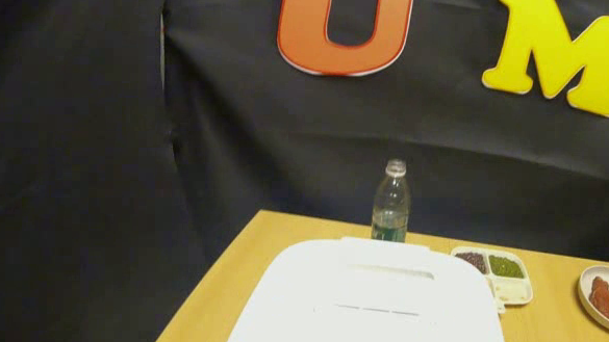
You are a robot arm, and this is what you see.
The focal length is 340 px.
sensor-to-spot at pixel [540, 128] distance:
0.57m
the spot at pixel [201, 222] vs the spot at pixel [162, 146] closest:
the spot at pixel [162, 146]
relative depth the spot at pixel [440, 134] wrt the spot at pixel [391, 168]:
0.18m
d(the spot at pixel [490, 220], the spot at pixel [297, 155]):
0.47m
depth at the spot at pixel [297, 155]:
0.75m
